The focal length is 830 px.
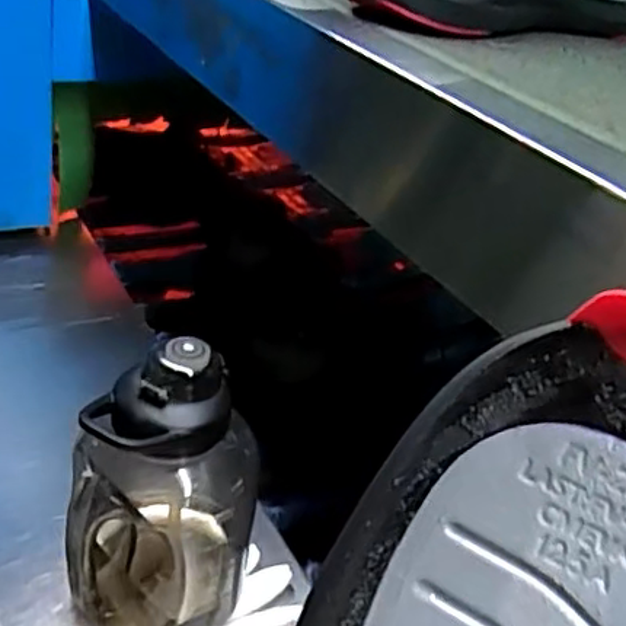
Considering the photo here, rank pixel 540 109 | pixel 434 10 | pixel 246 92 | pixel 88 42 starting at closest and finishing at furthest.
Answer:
pixel 540 109 < pixel 434 10 < pixel 246 92 < pixel 88 42

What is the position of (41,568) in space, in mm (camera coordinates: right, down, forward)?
(-211, 198, 642)

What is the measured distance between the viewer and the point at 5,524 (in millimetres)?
668

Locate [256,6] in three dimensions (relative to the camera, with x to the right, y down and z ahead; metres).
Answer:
(-0.040, -0.218, 0.588)

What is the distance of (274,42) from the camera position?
580 millimetres

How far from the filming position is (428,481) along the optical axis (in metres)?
0.22

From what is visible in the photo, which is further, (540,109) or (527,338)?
(540,109)

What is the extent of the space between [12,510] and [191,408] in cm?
26.1

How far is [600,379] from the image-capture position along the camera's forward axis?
0.21 metres

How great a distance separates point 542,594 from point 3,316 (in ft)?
2.69

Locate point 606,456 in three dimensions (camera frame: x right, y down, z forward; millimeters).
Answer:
(73, 36, 210)

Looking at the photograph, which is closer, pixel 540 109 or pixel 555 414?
pixel 555 414

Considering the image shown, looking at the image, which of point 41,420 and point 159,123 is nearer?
point 41,420

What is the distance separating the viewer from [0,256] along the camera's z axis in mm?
1002

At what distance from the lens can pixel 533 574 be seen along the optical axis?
21.0cm

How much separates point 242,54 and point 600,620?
510 mm

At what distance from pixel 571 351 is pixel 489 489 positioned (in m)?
0.04

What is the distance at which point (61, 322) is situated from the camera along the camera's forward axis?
3.059 feet

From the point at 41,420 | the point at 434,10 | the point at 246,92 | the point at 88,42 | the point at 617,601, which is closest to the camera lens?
the point at 617,601

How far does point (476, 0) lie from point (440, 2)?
2.5cm

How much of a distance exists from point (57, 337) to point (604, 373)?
785mm

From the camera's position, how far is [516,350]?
21.4cm

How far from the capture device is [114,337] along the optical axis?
91.8cm
